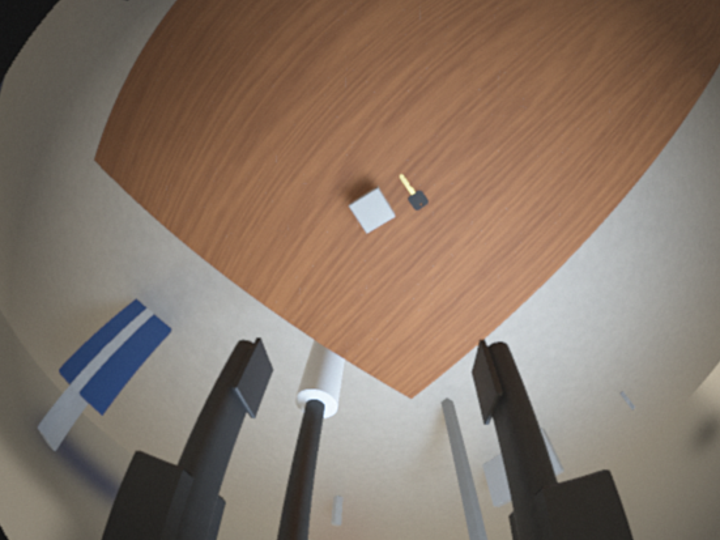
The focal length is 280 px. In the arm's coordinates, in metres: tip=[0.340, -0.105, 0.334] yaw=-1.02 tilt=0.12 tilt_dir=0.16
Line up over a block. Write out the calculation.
Block: pixel (373, 209)
Where the gripper would land: (378, 210)
Offset right in the image ≈ -0.007 m
Offset up in the image ≈ 0.002 m
Image right, in the arm's axes = (cos(yaw), sin(yaw)) = (cos(-1.02), sin(-1.02)) = (0.523, -0.852)
Image up, in the arm's axes = (-sin(yaw), cos(yaw)) = (0.852, 0.523)
Move = offset right × image right + offset up × image up = -0.007 × (0.523, -0.852) + 0.002 × (0.852, 0.523) = (-0.002, 0.007) m
New position = tip + move = (0.340, -0.105) + (-0.002, 0.007) = (0.338, -0.098) m
Length of the move = √((-0.002)² + 0.007²) = 0.007 m
Lined up already (within 0.02 m)? 0.007 < 0.02, so yes
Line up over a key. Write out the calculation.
Key: pixel (416, 196)
Where the gripper would land: (378, 210)
Offset right in the image ≈ 0.053 m
Offset up in the image ≈ 0.013 m
Image right, in the arm's axes = (cos(yaw), sin(yaw)) = (cos(-1.02), sin(-1.02)) = (0.523, -0.852)
Image up, in the arm's axes = (-sin(yaw), cos(yaw)) = (0.852, 0.523)
Move = offset right × image right + offset up × image up = 0.053 × (0.523, -0.852) + 0.013 × (0.852, 0.523) = (0.039, -0.038) m
New position = tip + move = (0.340, -0.105) + (0.039, -0.038) = (0.379, -0.143) m
Length of the move = √(0.039² + (-0.038)²) = 0.054 m
Lined up already (within 0.02 m)? 0.054 ≥ 0.02, so no
